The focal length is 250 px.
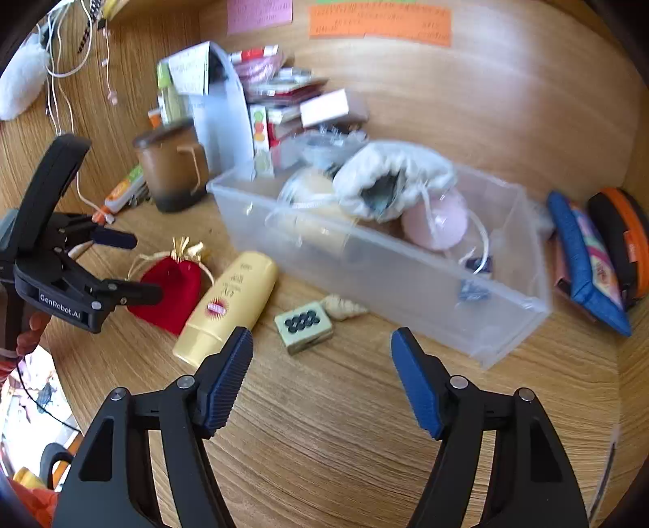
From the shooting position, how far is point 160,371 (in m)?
0.152

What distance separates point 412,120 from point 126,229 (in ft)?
1.459

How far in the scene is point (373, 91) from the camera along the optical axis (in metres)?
0.293

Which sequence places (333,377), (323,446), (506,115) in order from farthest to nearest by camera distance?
(506,115) > (333,377) > (323,446)

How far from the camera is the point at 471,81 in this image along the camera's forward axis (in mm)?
213

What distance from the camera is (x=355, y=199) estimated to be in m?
0.163

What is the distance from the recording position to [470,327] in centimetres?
13.5

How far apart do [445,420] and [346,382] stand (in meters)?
0.099

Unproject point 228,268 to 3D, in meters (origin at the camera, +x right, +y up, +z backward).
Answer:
(-0.073, 0.001, -0.192)

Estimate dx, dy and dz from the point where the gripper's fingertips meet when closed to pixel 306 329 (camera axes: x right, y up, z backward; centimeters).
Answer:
(-1.0, -0.3, -3.3)

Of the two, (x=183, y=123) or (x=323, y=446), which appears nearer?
(x=323, y=446)

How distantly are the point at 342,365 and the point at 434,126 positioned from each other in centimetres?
33.0

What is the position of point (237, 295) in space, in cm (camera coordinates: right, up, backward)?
(-5.8, -1.8, -17.0)

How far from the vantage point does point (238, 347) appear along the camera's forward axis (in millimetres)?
93

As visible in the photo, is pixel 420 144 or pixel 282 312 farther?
pixel 420 144

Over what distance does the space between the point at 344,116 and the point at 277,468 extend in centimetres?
36.2

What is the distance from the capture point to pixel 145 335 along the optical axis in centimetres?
17.2

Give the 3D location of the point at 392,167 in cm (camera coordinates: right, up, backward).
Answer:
(4.8, 6.8, -15.1)

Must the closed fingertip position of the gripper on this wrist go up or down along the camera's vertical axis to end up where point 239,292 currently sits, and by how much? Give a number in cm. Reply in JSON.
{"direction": "up", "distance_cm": 2.0}

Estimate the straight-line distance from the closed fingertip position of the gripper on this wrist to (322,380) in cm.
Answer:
4.3

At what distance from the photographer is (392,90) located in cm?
27.8

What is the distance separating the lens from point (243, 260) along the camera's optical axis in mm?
194

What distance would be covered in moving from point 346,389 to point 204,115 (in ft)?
1.346

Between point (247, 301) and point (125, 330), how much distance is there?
0.131 m

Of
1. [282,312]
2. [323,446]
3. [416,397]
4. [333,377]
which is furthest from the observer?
[282,312]

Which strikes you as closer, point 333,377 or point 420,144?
point 333,377

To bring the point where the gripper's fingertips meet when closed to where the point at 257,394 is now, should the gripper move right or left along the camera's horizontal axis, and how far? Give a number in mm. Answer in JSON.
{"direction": "left", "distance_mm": 42}
